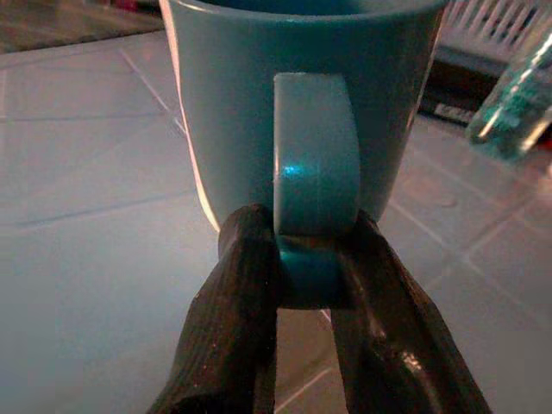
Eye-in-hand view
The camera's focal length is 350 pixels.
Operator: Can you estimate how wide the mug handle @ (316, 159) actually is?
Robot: 1.5 cm
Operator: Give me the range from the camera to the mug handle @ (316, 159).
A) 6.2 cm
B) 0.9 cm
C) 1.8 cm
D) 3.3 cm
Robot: A) 6.2 cm
